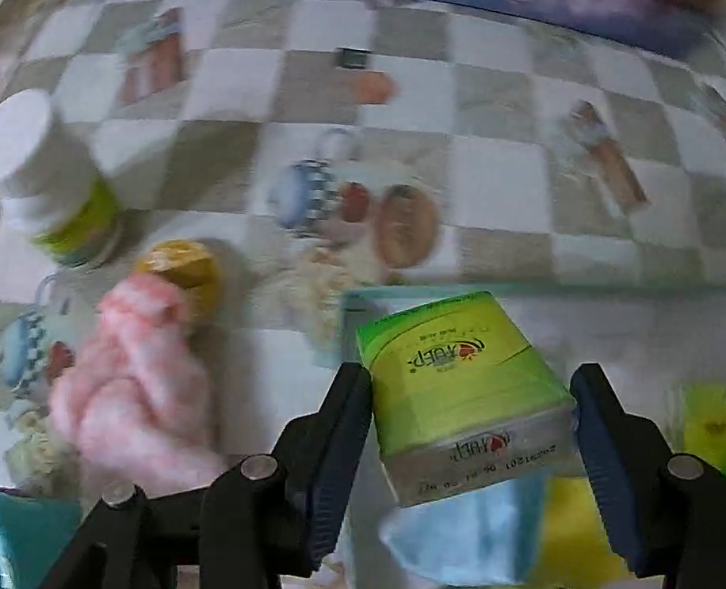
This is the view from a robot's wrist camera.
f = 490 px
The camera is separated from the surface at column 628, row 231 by 11.2 inches.
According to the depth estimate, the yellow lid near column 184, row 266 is 9.7 inches from the camera.
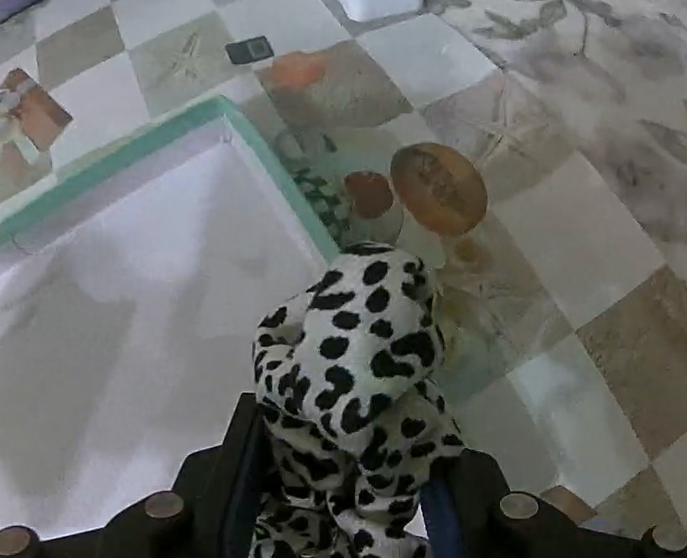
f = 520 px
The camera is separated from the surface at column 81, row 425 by 7.6 inches.
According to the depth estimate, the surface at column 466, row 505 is 3.1 inches from the camera.
